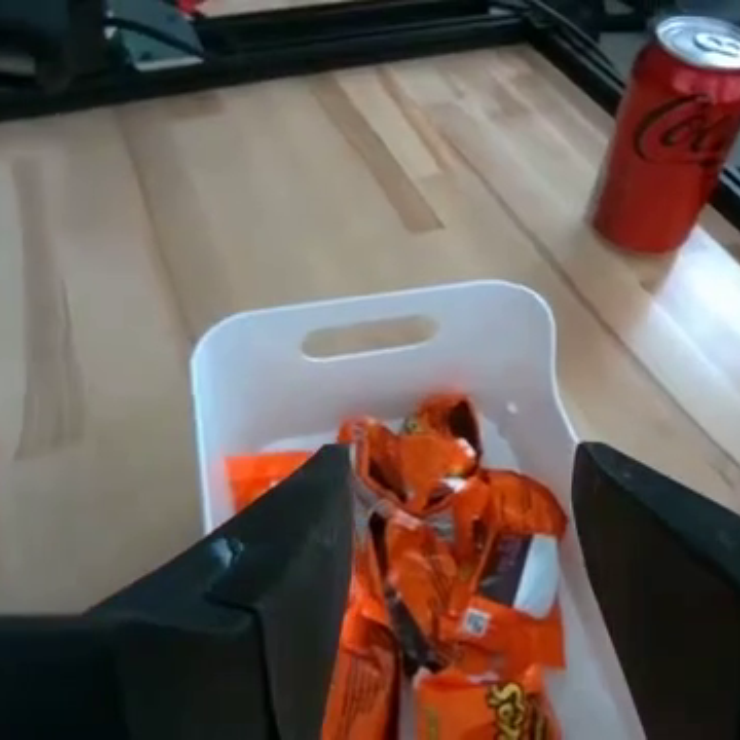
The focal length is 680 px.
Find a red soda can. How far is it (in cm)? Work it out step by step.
Position in the image: (675, 134)
Edges: (619, 109), (724, 160)
Span in pixels = √((724 - 619)² + (160 - 109)²) = 117 px
Real span ≈ 6.3 cm
Depth = focal length · real span / span in pixels = 680 · 6.3 / 117 = 36.6 cm
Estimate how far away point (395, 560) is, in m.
0.252
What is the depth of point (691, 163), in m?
0.358
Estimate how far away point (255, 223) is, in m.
0.406
